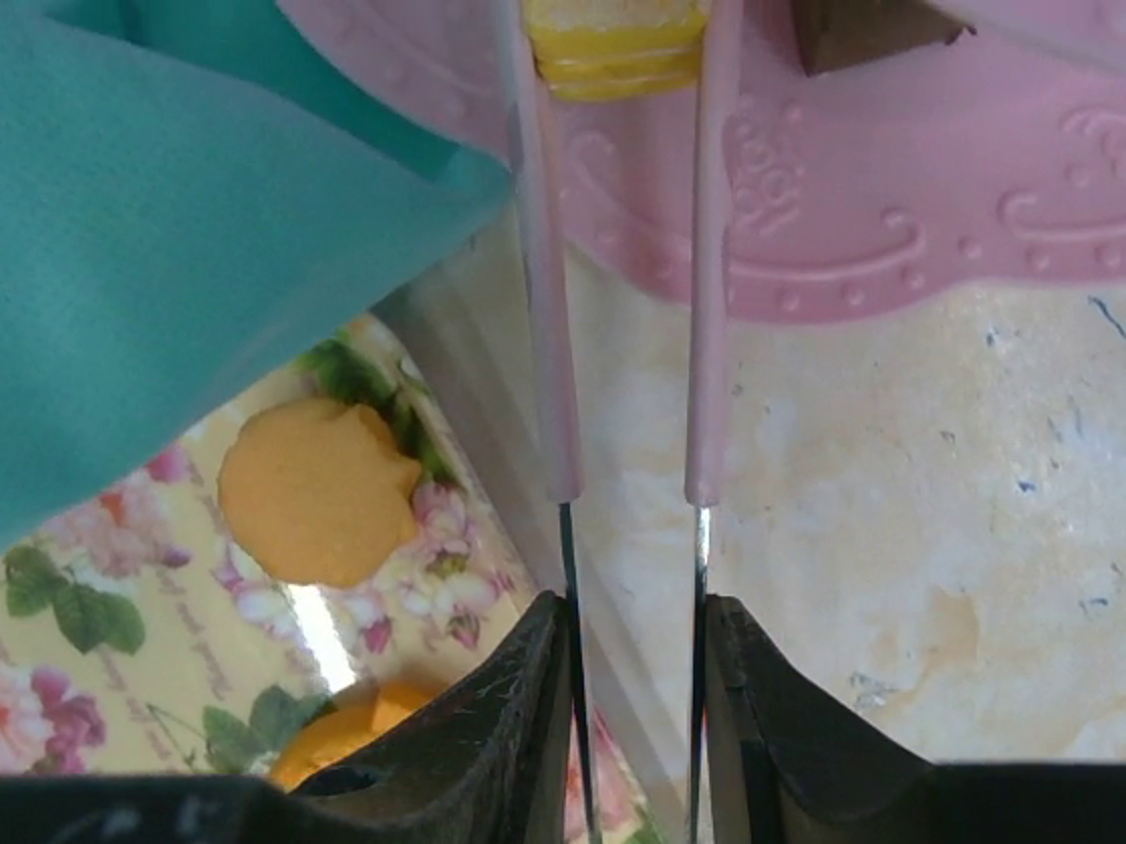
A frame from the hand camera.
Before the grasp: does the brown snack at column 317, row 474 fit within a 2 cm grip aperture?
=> nope
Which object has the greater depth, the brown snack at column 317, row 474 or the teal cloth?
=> the brown snack
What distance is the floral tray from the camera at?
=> approx. 21.0 cm
